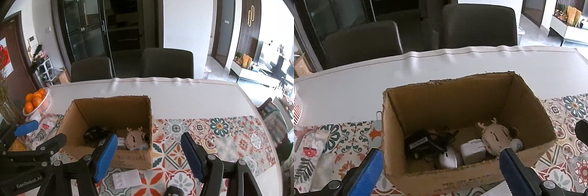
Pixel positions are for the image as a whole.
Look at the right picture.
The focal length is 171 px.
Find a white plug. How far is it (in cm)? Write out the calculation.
Location: (472, 152)
Endpoints: (461, 155), (485, 147)
Size in the image = sqrt((485 - 461)^2 + (155 - 147)^2) = 25 px
Physical size: about 4.6 cm
Distance = focal length * physical size / size in the image = 171 * 4.6 / 25 = 31.5 cm
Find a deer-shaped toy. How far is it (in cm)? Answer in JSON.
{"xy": [494, 137], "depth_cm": 31.3}
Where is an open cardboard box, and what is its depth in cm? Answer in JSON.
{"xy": [415, 182], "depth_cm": 20.2}
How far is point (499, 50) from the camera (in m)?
0.606
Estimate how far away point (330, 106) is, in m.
0.465
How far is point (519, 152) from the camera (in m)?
0.184
